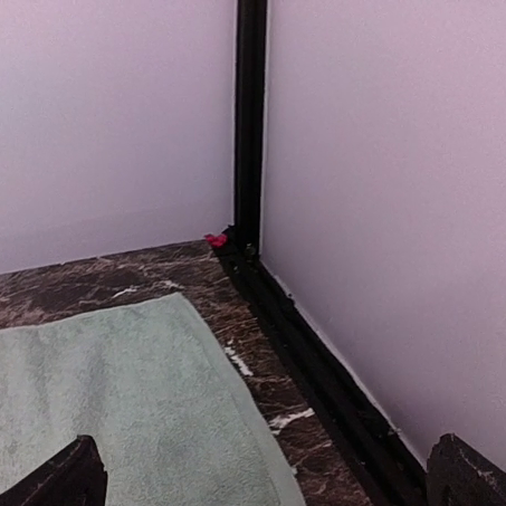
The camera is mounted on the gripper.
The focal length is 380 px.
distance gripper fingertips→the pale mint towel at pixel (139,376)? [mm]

~207 millimeters

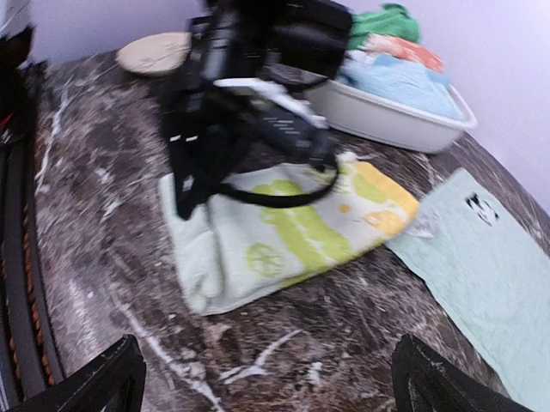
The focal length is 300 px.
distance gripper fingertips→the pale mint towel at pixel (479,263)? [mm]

~306 millimeters

